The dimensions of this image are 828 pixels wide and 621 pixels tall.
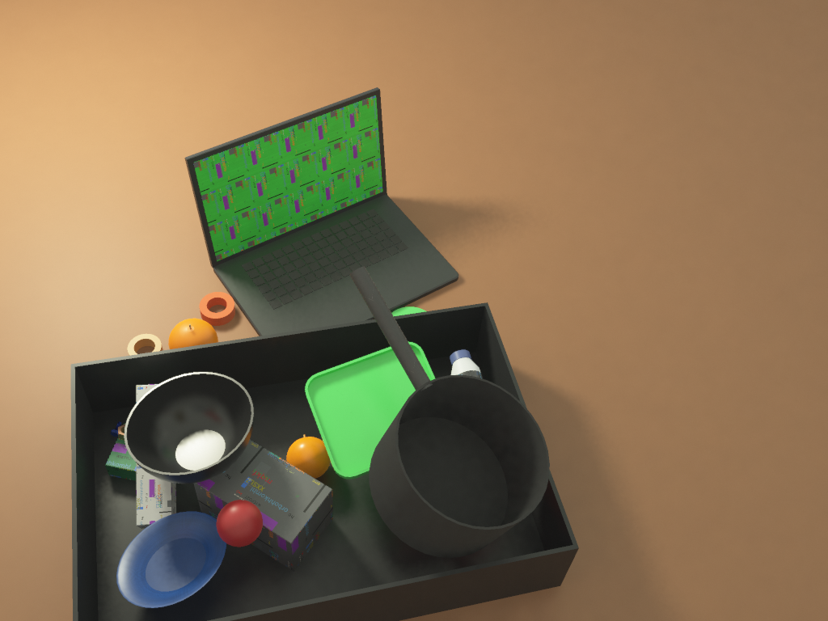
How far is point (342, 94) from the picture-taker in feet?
6.024

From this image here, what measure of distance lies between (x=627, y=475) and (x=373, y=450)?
385mm

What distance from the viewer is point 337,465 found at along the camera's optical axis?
3.976 ft

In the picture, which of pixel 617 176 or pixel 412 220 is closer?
pixel 412 220

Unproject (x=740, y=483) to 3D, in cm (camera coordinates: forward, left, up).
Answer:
(132.9, -48.0, -25.4)

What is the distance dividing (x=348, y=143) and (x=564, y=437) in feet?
1.985

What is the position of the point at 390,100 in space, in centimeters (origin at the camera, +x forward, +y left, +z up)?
(183.3, 4.8, 42.6)

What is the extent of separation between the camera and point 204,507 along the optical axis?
1219 millimetres

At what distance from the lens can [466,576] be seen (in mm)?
1104

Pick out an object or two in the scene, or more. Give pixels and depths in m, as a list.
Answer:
- ball (239,523): 1.093 m

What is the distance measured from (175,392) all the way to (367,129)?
0.576 metres

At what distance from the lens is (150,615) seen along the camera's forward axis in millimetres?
1149

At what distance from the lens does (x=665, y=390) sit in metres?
1.424

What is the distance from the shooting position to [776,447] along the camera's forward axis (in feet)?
4.500

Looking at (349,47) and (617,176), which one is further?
(349,47)

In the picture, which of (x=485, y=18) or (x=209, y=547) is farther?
(x=485, y=18)

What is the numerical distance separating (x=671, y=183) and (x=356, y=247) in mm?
631

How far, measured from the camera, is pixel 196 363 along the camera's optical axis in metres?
1.296
